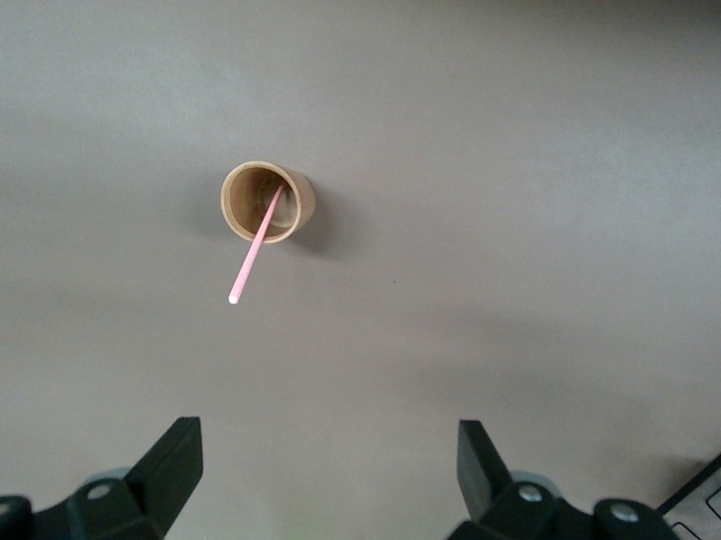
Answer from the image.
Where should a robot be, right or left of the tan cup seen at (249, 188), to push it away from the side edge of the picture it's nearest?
left
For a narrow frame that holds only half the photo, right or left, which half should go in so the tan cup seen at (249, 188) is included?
left
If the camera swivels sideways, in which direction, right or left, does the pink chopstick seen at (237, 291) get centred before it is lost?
left
